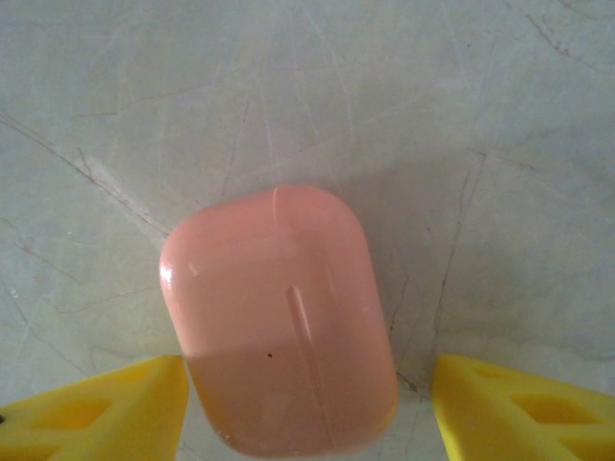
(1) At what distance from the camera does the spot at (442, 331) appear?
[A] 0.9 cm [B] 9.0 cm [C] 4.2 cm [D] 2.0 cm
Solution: B
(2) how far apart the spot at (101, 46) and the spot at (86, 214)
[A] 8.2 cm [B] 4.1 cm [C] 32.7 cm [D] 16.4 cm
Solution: B
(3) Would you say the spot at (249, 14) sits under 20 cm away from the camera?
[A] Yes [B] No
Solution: A
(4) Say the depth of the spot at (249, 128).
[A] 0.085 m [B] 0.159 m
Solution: A
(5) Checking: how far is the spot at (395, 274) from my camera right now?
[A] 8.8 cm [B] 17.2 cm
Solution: A
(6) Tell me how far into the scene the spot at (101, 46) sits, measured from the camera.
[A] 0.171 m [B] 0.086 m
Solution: B
